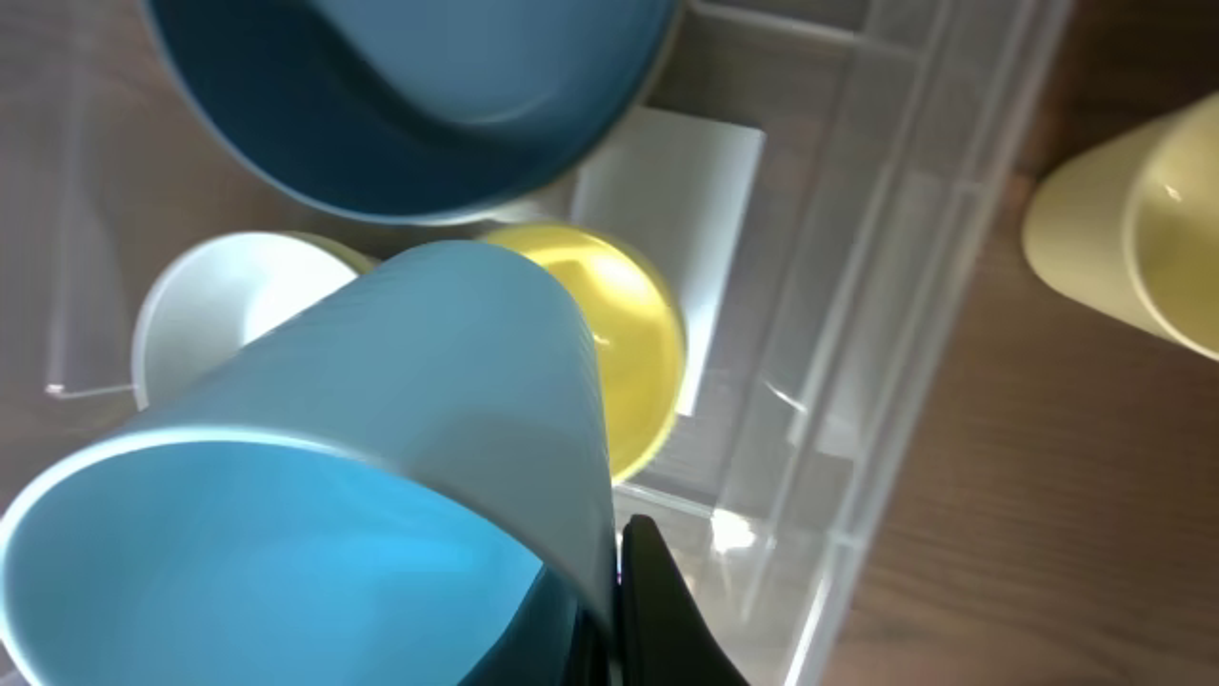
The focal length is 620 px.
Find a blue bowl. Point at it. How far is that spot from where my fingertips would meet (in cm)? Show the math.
Where the fingertips would meet: at (602, 567), depth ≈ 9.5 cm
Blue bowl: at (408, 107), depth ≈ 24.9 cm
Forward = object depth - fingertip depth = 24.9 - 9.5 = 15.4 cm
Right of the fingertips ≈ -7.9 cm
Down from the fingertips ≈ -12.9 cm
Total distance = sqrt(forward^2 + right^2 + down^2) = sqrt(15.4^2 + (-7.9)^2 + (-12.9)^2) = 21.6 cm
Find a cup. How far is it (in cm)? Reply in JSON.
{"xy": [1124, 212], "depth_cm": 16.5}
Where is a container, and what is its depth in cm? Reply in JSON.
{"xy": [886, 86], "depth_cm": 24.3}
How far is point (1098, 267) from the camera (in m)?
0.185
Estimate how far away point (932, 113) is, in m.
0.241
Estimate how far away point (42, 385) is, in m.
0.340
